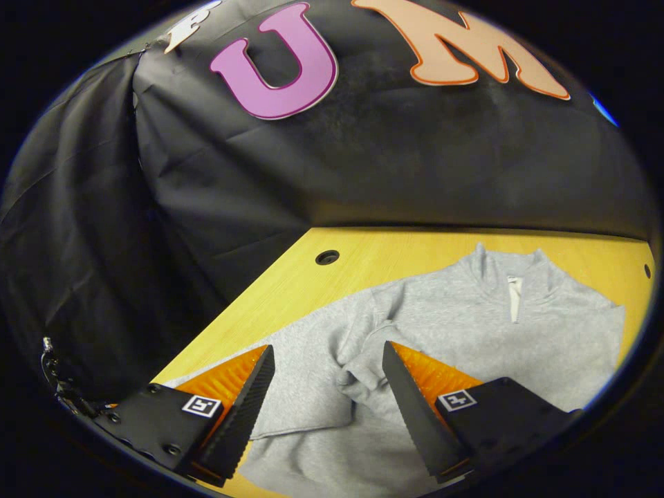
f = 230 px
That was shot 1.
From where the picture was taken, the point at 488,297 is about 244mm away.
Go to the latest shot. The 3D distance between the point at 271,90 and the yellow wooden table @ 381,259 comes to 475mm.
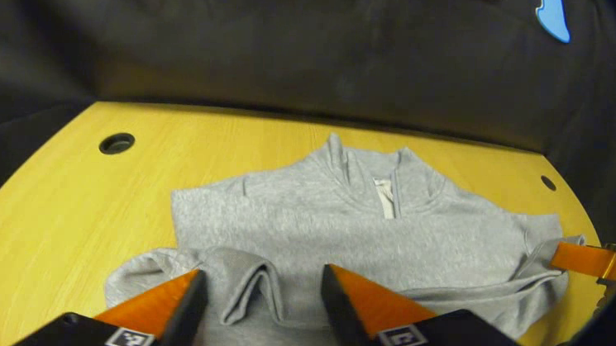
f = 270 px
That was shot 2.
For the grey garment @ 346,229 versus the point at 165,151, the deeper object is the point at 165,151.
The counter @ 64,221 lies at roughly 177mm from the camera.
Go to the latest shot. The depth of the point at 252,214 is 218mm.
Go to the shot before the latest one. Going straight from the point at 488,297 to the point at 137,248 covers 929mm.
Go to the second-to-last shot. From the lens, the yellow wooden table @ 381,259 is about 433mm away.
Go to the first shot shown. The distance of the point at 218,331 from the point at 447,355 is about 372mm.
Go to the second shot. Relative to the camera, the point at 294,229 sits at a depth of 215mm.
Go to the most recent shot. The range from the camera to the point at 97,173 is 237mm.
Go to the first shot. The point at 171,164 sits 524mm from the camera.
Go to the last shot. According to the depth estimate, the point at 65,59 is 277mm from the camera.
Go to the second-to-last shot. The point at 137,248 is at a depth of 538mm.
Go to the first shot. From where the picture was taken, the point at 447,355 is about 206mm away.
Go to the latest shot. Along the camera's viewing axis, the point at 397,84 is 371mm out.
